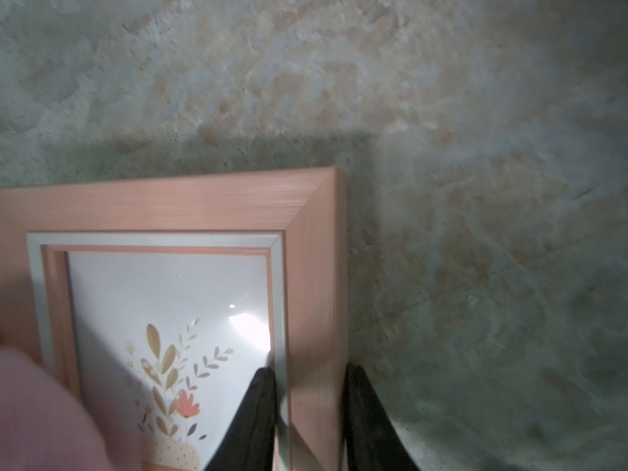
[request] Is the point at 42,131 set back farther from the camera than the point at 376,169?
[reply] yes
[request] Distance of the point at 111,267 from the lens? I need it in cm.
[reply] 9.7 centimetres
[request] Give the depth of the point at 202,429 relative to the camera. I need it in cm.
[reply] 10.0 centimetres
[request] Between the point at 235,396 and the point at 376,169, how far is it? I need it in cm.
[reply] 8.9 centimetres
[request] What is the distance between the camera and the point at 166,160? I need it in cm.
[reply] 10.0 centimetres
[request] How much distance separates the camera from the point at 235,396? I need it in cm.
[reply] 9.5 centimetres
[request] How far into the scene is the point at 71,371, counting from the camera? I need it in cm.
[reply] 10.5 centimetres
